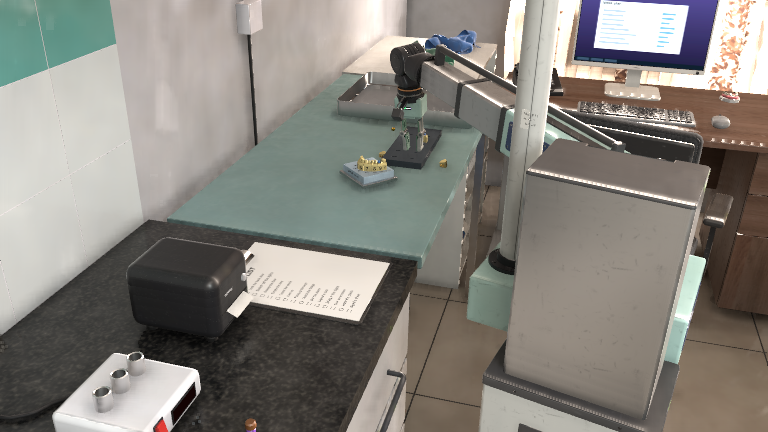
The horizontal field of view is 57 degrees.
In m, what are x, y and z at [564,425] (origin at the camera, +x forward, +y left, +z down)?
(1.075, -0.273, 0.316)

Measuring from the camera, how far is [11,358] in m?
1.162

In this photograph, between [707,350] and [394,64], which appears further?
[707,350]

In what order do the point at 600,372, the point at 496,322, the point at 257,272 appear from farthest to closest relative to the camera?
the point at 257,272
the point at 496,322
the point at 600,372

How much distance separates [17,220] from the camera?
121.8 cm

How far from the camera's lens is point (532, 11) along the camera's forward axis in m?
1.052

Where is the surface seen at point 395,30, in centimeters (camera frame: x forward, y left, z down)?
(350.9, -5.7, -91.4)

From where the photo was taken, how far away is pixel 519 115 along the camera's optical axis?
1128 millimetres

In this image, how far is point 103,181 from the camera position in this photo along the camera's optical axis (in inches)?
56.37

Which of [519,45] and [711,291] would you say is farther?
[519,45]

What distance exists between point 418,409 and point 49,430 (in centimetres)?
149.8

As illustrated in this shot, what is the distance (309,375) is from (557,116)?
65.0 centimetres

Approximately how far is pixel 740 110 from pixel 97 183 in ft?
8.310

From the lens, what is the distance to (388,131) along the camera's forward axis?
2.147m

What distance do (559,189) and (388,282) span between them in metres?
0.518

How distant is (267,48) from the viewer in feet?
6.886

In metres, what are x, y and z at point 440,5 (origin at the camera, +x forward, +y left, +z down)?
(3.615, -0.287, -1.069)

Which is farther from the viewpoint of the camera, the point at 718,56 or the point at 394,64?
the point at 718,56

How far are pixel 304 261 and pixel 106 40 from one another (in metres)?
0.577

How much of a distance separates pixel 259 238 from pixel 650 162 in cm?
84.8

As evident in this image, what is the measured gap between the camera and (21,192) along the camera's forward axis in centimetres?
121.8

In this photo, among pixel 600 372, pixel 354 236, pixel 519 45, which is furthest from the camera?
pixel 519 45

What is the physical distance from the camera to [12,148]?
1.184m
